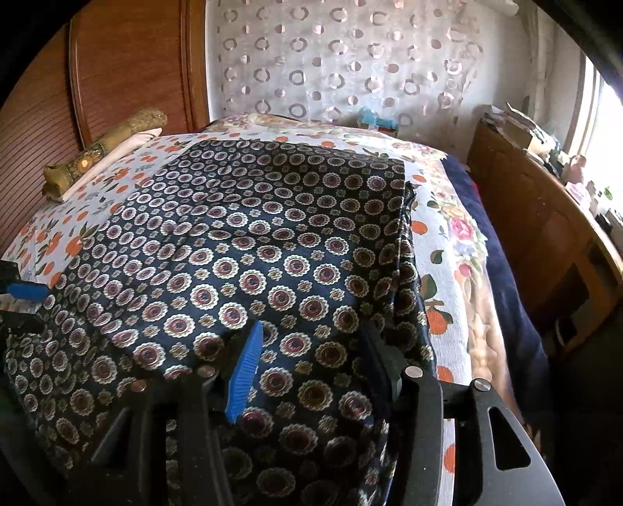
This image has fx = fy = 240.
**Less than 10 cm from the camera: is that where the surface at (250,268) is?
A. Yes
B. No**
B

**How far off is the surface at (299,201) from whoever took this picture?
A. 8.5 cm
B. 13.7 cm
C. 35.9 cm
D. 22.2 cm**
D

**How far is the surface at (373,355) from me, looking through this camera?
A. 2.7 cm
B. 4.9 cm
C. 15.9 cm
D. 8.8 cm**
D

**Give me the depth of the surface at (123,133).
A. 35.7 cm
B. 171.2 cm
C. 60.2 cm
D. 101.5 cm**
A

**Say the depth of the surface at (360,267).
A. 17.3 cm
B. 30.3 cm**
A

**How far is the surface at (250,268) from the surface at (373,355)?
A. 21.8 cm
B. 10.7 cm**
B

